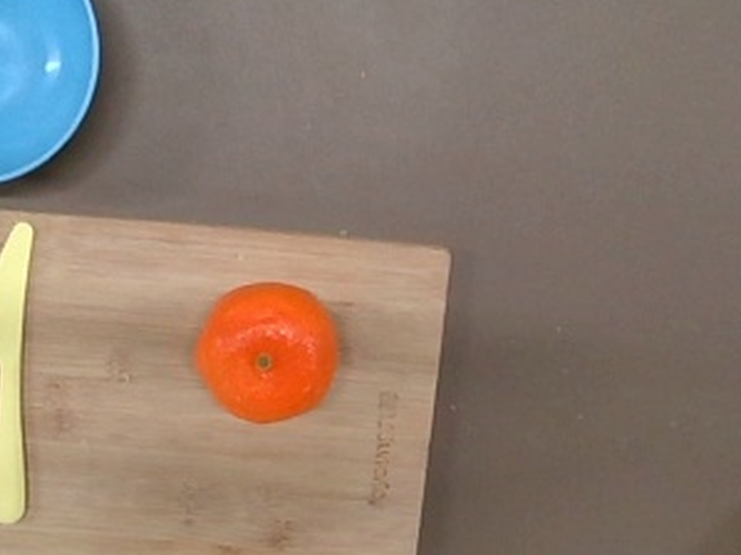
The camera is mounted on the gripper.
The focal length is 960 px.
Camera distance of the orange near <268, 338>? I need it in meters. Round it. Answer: About 0.48 m
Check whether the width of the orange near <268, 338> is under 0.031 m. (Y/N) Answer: N
